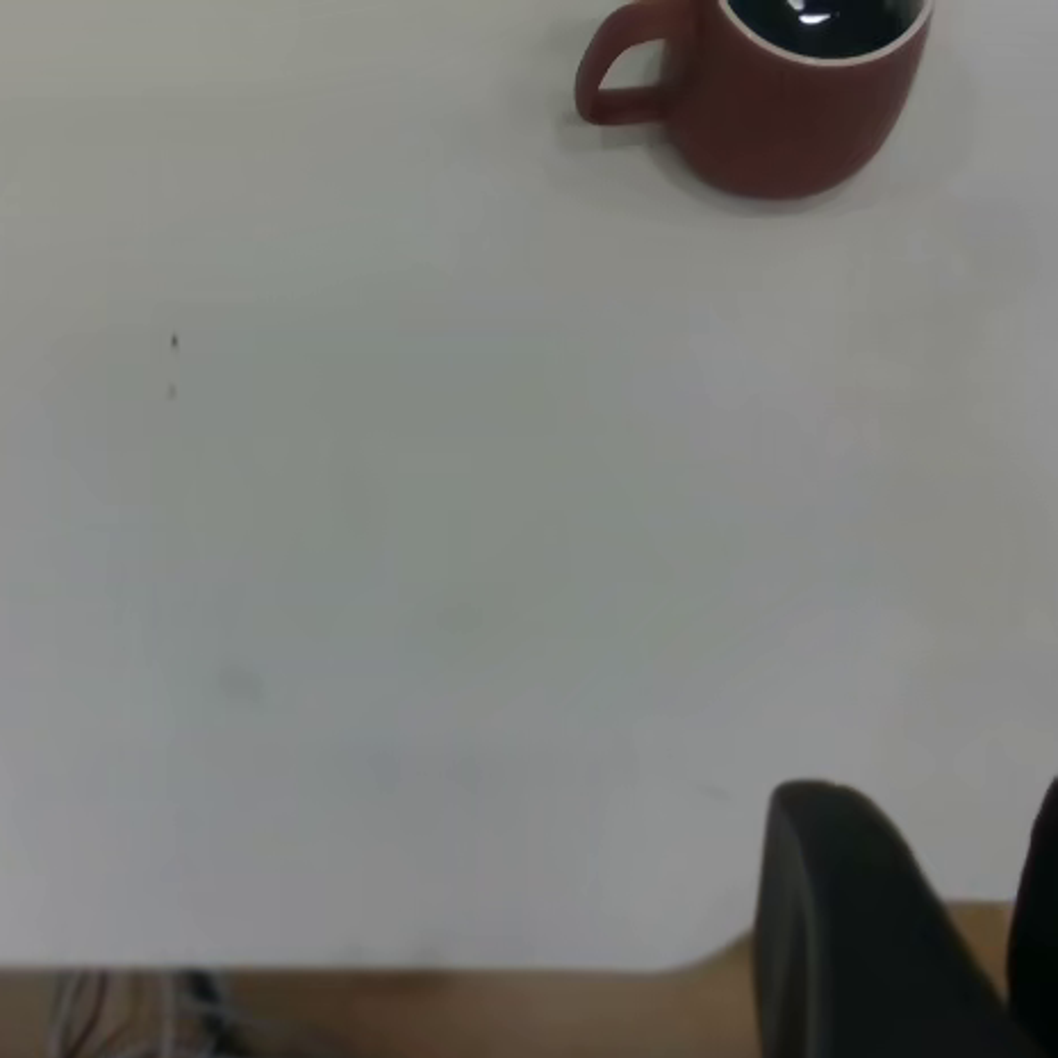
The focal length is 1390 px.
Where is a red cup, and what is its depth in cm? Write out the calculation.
Location: (779, 94)
Edge pixels: (576, 100), (904, 100)
Size in the image = 904 - 576 = 328 px
Real size ≈ 11.8 cm
Depth = focal length * real size / size in the image = 1390 * 11.8 / 328 = 50.0 cm
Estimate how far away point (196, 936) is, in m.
0.482
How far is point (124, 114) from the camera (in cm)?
57.0
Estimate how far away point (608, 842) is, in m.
0.487
